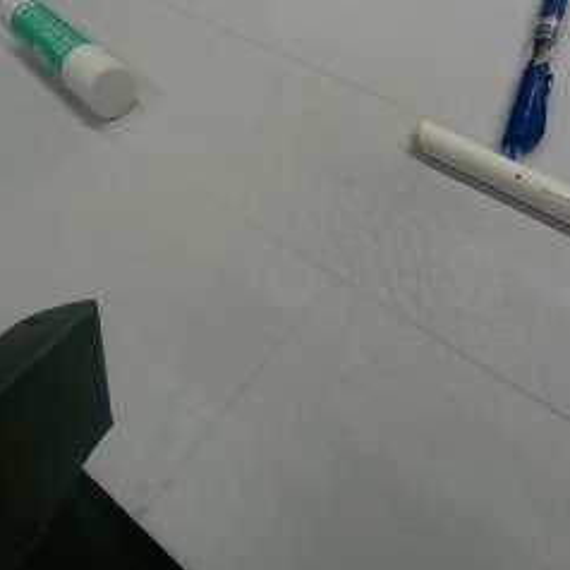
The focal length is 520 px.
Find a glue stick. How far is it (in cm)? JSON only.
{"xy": [96, 80], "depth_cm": 23.7}
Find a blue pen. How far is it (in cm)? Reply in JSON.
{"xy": [528, 116], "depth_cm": 22.4}
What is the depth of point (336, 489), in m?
0.167
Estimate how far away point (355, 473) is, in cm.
16.9
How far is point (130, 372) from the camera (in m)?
0.192
